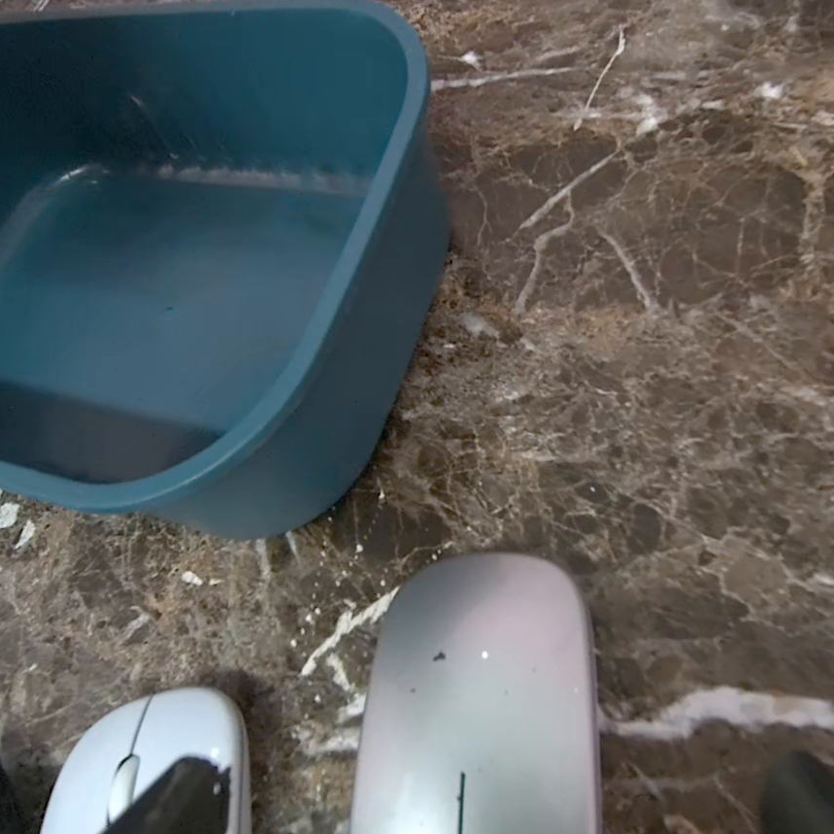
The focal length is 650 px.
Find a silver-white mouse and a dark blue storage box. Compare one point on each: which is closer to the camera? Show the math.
Silver-white mouse: at (474, 831), depth ≈ 14.1 cm
Dark blue storage box: at (92, 293), depth ≈ 27.8 cm
Depths: 14.1 < 27.8
Closer: silver-white mouse
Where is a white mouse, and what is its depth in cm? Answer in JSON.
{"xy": [189, 722], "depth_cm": 17.4}
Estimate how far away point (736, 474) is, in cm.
18.2
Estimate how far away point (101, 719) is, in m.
0.185
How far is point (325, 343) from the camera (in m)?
0.156
